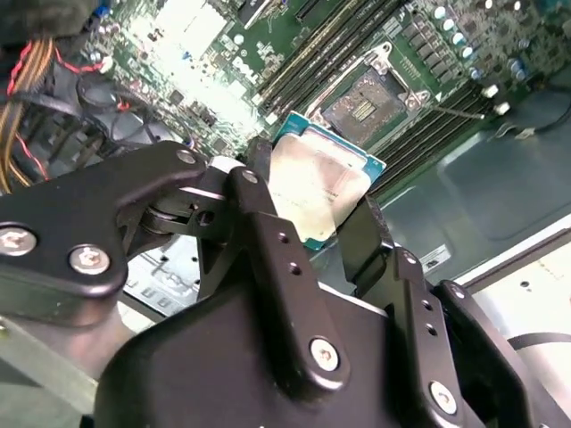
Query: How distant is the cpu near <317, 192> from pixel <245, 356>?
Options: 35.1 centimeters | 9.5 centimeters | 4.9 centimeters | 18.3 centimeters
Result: 9.5 centimeters
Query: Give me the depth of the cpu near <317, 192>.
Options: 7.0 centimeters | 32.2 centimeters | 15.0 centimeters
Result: 15.0 centimeters
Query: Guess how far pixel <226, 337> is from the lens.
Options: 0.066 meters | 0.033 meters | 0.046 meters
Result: 0.066 meters
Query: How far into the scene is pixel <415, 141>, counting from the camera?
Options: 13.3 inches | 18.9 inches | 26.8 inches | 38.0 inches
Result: 13.3 inches
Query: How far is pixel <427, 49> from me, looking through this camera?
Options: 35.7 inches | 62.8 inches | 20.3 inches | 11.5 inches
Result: 11.5 inches
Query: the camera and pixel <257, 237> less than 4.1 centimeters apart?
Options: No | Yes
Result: No
